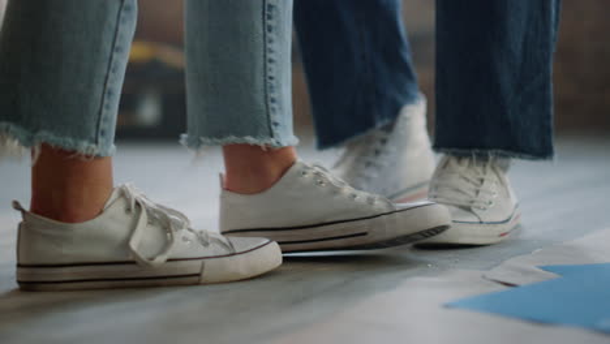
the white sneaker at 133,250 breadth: 96 mm.
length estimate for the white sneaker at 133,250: 266 mm.
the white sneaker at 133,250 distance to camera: 1030 mm.
